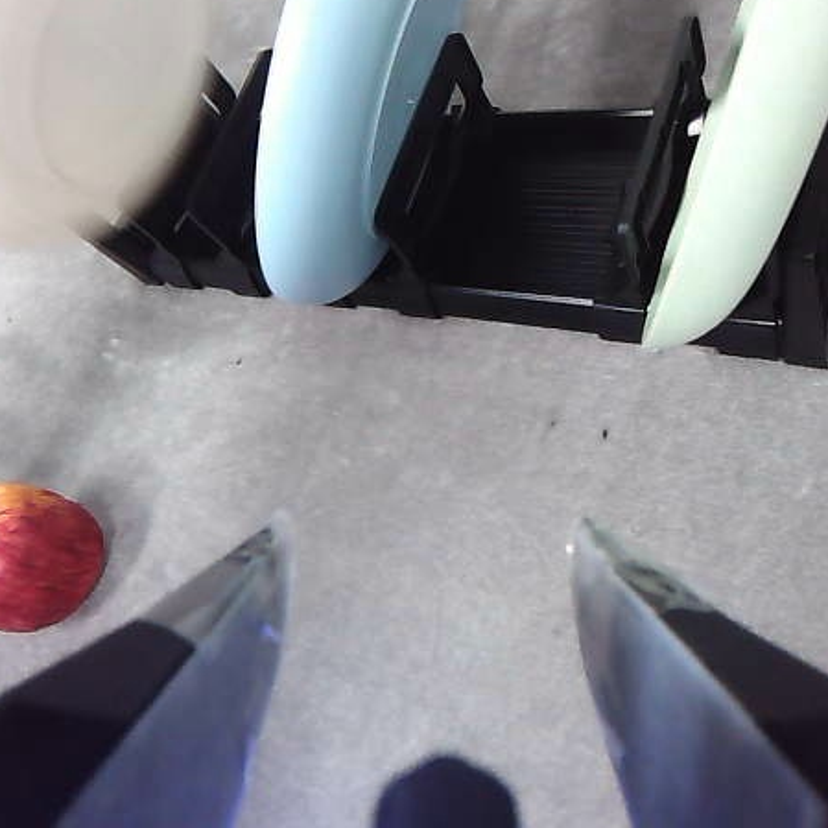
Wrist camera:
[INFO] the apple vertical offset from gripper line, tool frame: down by 143 mm
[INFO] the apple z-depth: 388 mm
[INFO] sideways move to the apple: left by 192 mm
